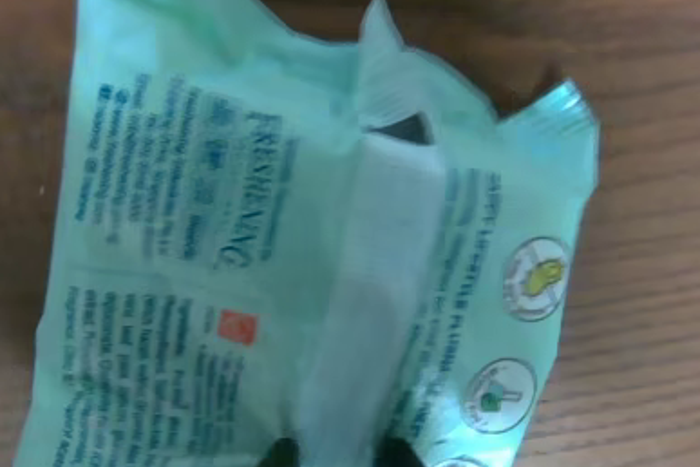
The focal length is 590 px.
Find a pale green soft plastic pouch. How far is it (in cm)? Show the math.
Pixel: (319, 223)
Endpoints: (52, 257), (557, 331)
Apparent span = sqrt((557 - 52)**2 + (331 - 257)**2) = 510 px
Real span ~ 8.5 cm
Depth = focal length * real span / apparent span = 590 * 8.5 / 510 = 9.8 cm
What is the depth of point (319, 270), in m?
0.093
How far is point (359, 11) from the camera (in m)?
0.100
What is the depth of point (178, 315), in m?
0.098
